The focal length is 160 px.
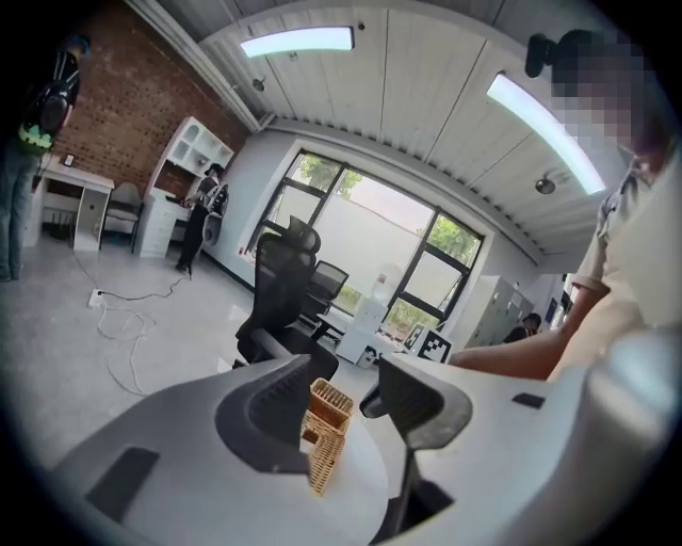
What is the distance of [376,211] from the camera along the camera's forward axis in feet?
7.893

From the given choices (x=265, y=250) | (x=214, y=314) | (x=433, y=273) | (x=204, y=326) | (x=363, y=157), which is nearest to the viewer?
(x=265, y=250)

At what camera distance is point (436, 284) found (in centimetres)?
233.1

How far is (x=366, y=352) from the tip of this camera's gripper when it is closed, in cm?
214.2

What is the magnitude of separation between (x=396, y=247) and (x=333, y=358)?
75.33 inches

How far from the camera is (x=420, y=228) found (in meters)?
2.326

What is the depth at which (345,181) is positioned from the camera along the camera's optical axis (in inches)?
95.99

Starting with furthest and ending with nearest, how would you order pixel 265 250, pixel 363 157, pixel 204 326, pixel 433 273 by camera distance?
pixel 433 273, pixel 363 157, pixel 204 326, pixel 265 250

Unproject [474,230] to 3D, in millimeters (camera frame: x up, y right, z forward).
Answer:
(730, 2190, 2164)

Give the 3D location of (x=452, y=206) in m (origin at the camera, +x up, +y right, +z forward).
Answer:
(1.018, 1.633, 2.002)

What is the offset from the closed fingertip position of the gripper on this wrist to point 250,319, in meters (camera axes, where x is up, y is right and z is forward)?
(-0.178, -0.482, 0.647)

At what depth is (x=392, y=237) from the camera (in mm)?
2385

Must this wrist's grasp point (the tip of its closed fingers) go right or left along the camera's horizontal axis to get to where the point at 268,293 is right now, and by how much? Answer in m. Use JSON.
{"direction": "left", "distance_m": 0.406}

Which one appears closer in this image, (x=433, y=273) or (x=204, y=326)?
(x=204, y=326)

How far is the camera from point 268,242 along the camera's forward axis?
74.9cm

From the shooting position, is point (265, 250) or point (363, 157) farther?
point (363, 157)

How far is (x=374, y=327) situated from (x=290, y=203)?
2.398 metres

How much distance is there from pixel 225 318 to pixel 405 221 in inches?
107.01

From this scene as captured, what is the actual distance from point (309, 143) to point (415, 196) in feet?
6.373

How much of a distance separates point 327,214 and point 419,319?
222.1cm

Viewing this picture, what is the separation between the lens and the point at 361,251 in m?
2.446

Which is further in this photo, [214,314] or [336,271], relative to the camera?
[336,271]

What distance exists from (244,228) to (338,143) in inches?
78.93

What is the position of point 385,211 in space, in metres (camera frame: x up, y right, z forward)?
(1.000, 0.681, 2.393)

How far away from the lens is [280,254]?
84.2 centimetres

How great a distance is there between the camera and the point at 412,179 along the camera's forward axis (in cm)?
200.0

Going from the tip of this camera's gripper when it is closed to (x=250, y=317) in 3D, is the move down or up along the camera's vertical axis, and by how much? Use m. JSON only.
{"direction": "down", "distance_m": 0.168}
